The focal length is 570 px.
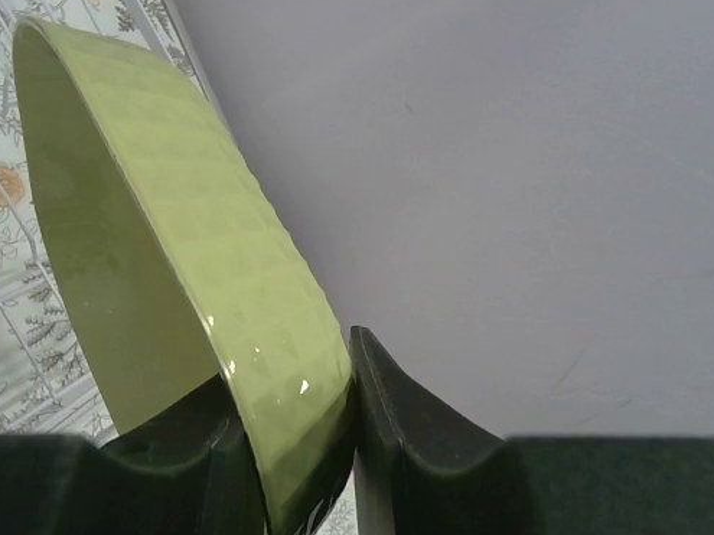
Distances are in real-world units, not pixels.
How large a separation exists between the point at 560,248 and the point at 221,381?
1.247 ft

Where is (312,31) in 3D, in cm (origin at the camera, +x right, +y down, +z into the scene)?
(-3.8, -19.8, 47.2)

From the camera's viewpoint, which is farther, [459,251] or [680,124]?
[459,251]

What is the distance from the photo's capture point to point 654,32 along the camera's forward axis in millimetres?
364

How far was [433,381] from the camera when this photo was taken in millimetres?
534

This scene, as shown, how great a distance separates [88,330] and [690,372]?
0.411 meters

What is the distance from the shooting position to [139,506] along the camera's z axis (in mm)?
46

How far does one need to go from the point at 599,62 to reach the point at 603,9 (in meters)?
0.032

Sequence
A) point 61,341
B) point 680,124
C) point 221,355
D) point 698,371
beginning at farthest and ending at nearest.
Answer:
point 698,371, point 680,124, point 61,341, point 221,355

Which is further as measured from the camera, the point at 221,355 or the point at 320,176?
the point at 320,176

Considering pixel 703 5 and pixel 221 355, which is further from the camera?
pixel 703 5

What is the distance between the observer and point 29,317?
1.073ft

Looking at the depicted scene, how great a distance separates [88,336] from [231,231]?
0.364ft

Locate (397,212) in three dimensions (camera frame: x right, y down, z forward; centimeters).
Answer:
(3.4, -4.7, 49.1)

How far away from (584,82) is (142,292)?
33.5cm

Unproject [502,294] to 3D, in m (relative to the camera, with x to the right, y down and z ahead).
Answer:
(0.118, 0.022, 0.472)

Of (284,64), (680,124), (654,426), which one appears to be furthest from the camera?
(284,64)

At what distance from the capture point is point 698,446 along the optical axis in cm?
3.6

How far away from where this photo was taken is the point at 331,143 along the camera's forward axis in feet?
1.636

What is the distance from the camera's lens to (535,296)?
1.506ft

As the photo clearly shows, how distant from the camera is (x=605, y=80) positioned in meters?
0.385

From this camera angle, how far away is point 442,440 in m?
0.077

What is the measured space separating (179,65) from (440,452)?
1.564 feet
